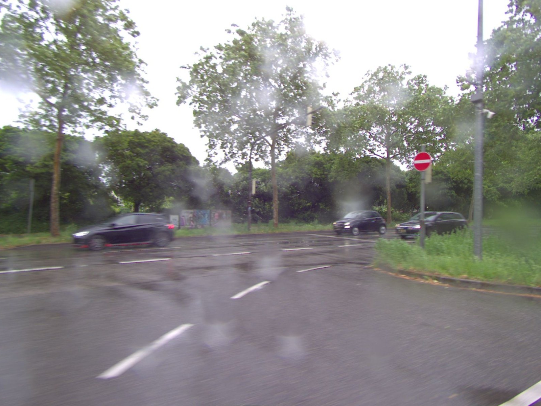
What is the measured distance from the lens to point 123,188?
2153cm

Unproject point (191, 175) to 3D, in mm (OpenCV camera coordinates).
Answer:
(-5683, -1937, 23664)

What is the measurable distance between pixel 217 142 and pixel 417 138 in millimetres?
15878

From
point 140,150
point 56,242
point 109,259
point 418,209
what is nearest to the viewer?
point 109,259

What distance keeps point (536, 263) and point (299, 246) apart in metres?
7.37

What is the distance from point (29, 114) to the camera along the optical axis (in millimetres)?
15367

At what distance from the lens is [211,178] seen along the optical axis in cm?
2993

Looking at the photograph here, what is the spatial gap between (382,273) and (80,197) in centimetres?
2063

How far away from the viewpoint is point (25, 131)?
18497 mm

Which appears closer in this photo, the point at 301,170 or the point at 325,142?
the point at 325,142

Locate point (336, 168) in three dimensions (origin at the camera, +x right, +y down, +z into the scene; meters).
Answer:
(5.78, -2.86, 29.64)

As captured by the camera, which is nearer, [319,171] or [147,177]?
[147,177]

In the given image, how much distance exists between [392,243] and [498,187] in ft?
154

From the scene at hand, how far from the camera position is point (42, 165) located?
20.3 metres

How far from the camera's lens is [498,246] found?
9.18 metres

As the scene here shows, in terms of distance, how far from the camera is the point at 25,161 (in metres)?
19.2

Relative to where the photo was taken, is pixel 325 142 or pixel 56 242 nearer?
pixel 56 242

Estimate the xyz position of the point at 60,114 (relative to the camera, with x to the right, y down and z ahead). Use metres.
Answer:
(-9.96, -4.02, 15.33)

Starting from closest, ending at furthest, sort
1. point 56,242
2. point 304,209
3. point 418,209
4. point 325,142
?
point 56,242, point 325,142, point 304,209, point 418,209

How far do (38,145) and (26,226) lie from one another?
17.6 feet

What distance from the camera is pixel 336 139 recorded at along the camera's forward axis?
884 inches

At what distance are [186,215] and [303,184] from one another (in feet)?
45.5

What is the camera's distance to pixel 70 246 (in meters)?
14.7
